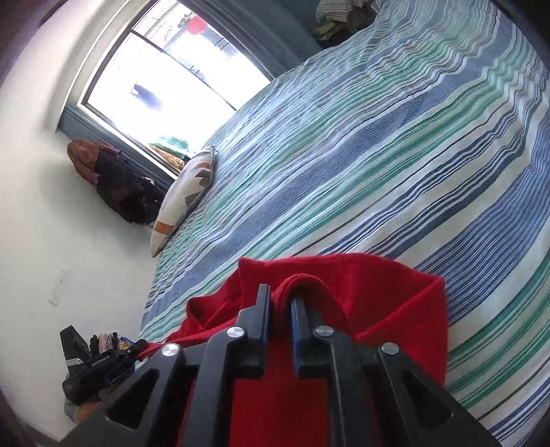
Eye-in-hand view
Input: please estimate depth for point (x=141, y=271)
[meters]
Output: about 1.771 m
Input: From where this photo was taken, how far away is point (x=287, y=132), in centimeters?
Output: about 43.6 cm
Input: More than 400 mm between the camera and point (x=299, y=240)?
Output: no
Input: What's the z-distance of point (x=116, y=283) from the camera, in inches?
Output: about 58.2 in
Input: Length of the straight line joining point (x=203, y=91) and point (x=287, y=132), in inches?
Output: about 90.7 in
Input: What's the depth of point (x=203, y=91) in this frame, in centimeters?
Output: about 195.7 cm
